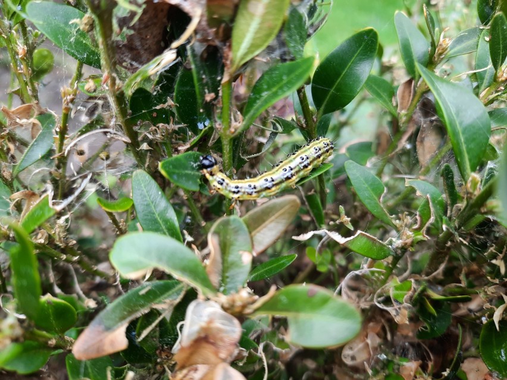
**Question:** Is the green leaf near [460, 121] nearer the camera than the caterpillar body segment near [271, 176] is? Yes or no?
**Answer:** yes

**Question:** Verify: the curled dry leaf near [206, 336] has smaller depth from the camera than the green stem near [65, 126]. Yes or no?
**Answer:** yes

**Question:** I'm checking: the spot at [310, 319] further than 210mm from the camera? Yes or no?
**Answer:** no

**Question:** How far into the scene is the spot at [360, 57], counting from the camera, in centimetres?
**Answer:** Around 13.7cm.

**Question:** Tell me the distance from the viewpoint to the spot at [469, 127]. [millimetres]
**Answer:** Somewhere near 116mm.

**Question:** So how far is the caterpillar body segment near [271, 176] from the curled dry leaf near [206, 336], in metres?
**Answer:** Around 0.068m, point to point.

